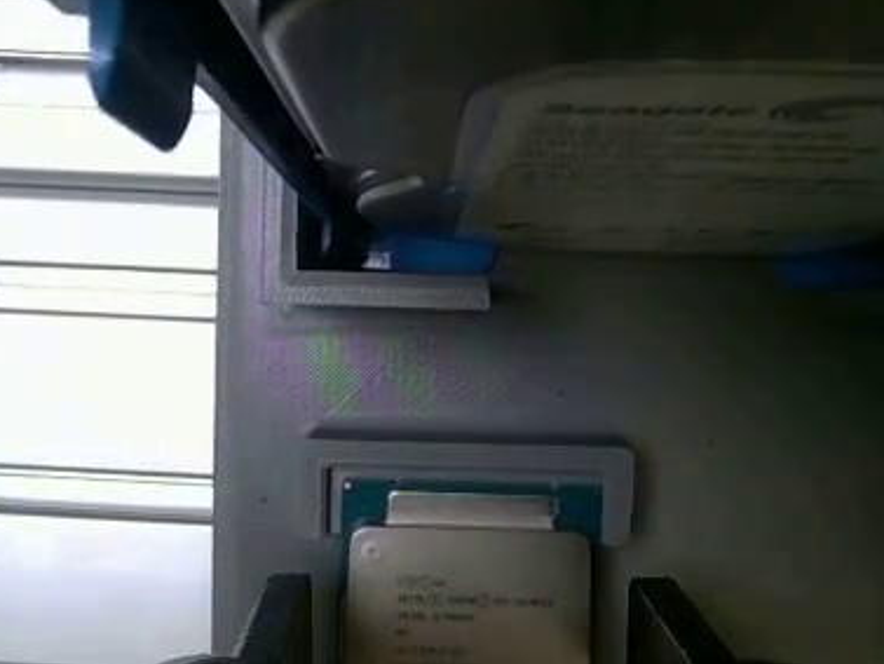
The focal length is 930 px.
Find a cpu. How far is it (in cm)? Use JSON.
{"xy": [467, 634], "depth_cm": 15.3}
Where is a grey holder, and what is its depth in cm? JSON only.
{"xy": [613, 465], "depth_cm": 15.5}
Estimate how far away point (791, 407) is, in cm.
16.5
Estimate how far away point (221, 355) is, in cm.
16.6
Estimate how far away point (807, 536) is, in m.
0.166
